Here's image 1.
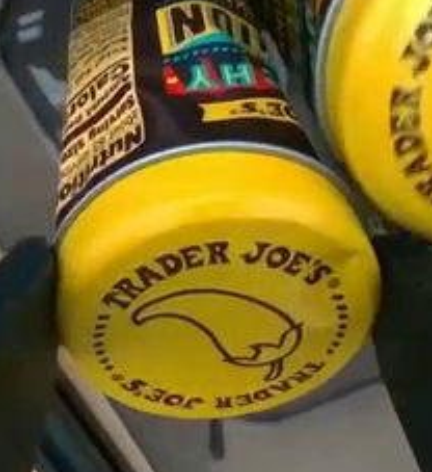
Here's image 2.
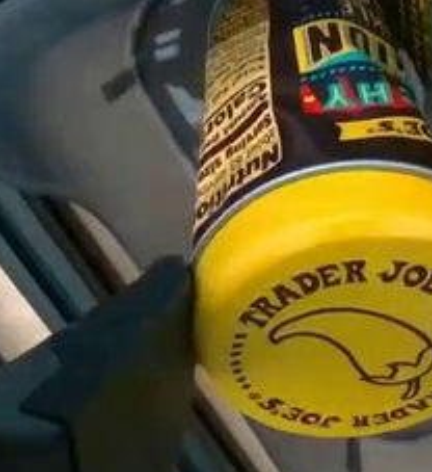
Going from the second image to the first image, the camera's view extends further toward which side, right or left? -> right
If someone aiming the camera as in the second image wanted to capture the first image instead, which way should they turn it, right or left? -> right
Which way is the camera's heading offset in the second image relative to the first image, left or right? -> left
